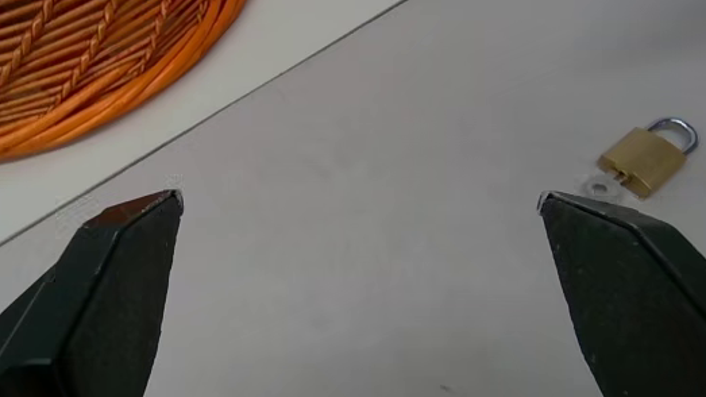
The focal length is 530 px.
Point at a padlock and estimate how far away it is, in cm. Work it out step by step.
Location: (644, 158)
Edge pixels: (631, 131), (672, 176)
Apparent span = √((672 − 631)² + (176 − 131)²) = 61 px
Real span ≈ 2.4 cm
Depth = focal length × real span ÷ apparent span = 530 × 2.4 ÷ 61 = 20.9 cm
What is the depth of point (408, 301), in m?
0.204
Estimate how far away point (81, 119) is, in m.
0.269
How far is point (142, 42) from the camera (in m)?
0.277
